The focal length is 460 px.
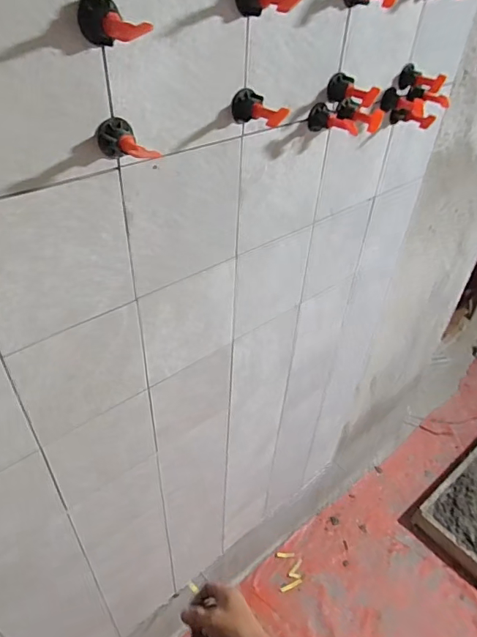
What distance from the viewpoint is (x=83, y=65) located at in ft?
1.190

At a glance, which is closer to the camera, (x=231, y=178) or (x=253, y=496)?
(x=231, y=178)

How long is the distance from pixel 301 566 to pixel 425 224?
3.988 ft

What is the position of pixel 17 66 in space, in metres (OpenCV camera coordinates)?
(-0.157, -0.178, 0.332)

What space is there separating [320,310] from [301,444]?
0.468 meters

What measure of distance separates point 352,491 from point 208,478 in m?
1.096

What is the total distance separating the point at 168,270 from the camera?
534 millimetres

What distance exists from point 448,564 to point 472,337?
49.45 inches

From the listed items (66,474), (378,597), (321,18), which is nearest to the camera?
(321,18)

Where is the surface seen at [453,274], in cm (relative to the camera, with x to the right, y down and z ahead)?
(63.8, -12.8, 135.5)

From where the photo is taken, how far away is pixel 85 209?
0.421 meters

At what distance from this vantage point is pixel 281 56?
19.16 inches

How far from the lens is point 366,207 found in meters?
0.756

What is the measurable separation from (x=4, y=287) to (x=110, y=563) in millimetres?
626

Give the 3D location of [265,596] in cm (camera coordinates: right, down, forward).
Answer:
(9.0, 90.7, 144.6)

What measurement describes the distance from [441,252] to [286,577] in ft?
3.846

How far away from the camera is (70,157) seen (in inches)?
15.34

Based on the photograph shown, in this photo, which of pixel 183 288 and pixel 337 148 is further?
pixel 337 148

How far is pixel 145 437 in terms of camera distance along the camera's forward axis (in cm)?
67.2

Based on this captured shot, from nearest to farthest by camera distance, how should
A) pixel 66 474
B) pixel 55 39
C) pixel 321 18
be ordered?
1. pixel 55 39
2. pixel 321 18
3. pixel 66 474

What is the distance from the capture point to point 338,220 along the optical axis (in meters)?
0.727

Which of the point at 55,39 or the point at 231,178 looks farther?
the point at 231,178

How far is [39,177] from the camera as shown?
1.241ft
